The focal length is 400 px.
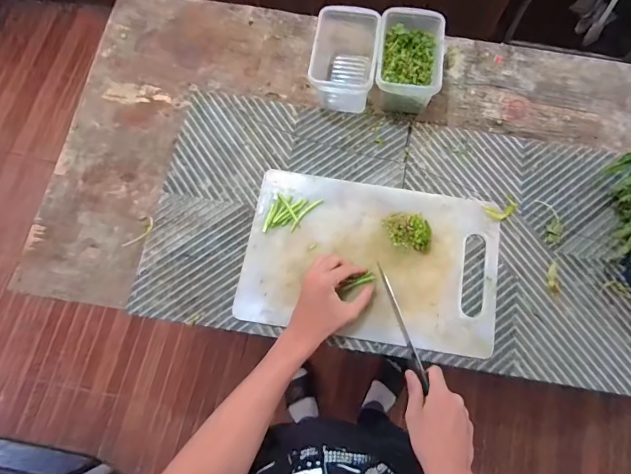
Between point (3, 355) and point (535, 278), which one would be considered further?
point (3, 355)

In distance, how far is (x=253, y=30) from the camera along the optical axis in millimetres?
764

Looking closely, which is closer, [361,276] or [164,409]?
[361,276]

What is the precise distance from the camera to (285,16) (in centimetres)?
77.1

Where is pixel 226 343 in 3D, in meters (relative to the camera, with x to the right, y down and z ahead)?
(-0.313, 0.382, 1.501)

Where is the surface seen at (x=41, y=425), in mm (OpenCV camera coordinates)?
(-949, 656, 1539)

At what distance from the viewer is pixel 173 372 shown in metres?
1.509

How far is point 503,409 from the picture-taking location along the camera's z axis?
1.443 meters

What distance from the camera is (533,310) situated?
594 mm

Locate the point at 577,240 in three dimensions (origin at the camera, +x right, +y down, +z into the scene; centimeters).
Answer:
(42.9, 0.6, 60.8)

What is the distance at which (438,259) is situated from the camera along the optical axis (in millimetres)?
618

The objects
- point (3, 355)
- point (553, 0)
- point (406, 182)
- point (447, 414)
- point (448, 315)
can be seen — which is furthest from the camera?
point (3, 355)

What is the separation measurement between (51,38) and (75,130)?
1549mm

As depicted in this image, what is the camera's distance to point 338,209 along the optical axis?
65.4 centimetres

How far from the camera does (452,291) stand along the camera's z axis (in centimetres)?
60.6

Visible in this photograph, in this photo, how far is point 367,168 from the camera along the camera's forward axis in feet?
2.216

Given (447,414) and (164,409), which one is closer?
(447,414)

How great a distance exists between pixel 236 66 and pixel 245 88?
49 mm

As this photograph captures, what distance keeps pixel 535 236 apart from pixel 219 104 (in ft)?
1.949

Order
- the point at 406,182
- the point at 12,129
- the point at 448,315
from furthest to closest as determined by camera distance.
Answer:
1. the point at 12,129
2. the point at 406,182
3. the point at 448,315

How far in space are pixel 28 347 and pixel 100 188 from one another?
1189 mm

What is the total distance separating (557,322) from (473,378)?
3.396ft

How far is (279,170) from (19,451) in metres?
1.378
